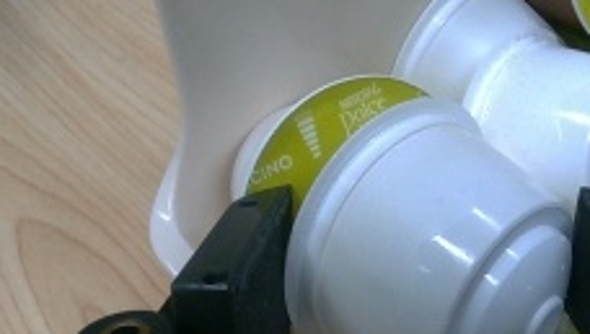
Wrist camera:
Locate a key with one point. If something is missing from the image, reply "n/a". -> n/a
Report the depth value at the spot at pixel (526, 200). -> About 78 mm.
At which pixel can you see a white capsule, and how far away, in mm? If something is missing from the image, reply "n/a". -> (417, 239), 77 mm
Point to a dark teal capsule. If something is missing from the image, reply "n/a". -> n/a
